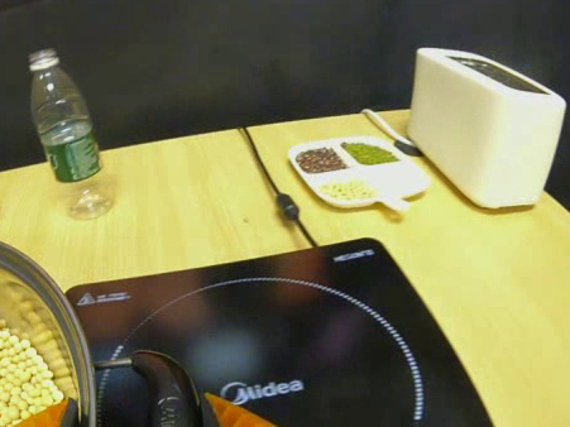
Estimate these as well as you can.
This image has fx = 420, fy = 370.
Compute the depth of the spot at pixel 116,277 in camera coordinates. It's roughly 0.360 m from the lens.
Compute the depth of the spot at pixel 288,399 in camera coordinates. It's roughly 0.209 m from the lens.
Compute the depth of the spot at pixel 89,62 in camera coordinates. It's roughly 0.553 m from the lens.
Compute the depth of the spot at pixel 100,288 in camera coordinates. It's roughly 0.284 m from the lens.
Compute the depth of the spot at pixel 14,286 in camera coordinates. It's roughly 0.169 m from the lens.
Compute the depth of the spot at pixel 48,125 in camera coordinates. It's roughly 0.370 m from the lens.
